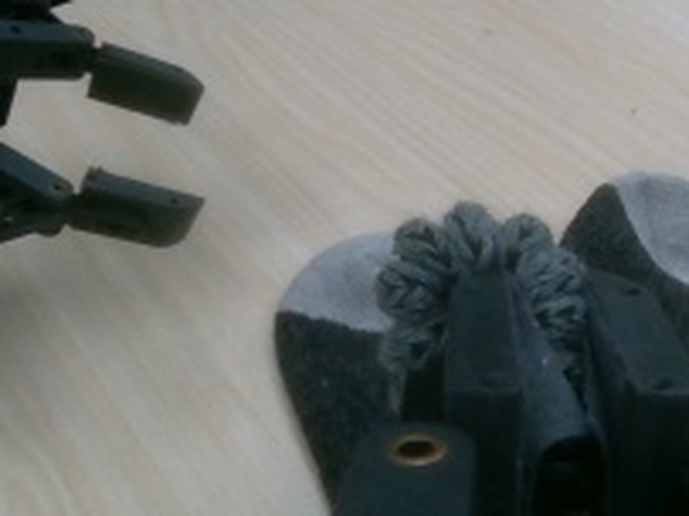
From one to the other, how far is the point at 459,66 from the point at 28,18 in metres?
0.222

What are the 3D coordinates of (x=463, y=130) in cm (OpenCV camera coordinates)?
(6.4, -6.8, 38.9)

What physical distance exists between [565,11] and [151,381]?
0.330m

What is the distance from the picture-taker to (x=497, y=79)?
0.415 m

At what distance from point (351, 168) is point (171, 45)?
153mm

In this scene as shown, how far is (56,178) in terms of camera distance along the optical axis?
26.4 cm

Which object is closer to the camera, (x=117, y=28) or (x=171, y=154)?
(x=171, y=154)

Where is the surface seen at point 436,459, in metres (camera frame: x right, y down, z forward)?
(0.008, 0.019, 0.067)

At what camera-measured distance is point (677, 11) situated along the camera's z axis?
0.446 meters

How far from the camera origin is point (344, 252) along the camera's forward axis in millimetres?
333

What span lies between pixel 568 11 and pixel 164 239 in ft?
0.999

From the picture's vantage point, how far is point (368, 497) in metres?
0.062

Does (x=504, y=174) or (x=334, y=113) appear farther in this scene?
(x=334, y=113)

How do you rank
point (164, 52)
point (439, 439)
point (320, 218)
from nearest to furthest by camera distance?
1. point (439, 439)
2. point (320, 218)
3. point (164, 52)

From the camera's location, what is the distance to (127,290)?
1.127 feet

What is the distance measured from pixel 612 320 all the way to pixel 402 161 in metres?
0.298

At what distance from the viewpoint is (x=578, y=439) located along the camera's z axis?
0.264 feet

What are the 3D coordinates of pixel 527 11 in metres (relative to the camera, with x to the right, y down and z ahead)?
(0.116, -0.156, 0.457)

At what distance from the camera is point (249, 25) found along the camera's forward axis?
46.6 cm

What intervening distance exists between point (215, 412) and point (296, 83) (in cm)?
20.5

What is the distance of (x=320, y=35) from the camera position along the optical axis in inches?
17.90

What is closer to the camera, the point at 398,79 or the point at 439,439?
the point at 439,439

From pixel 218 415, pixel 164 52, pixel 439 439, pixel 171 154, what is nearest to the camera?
pixel 439 439
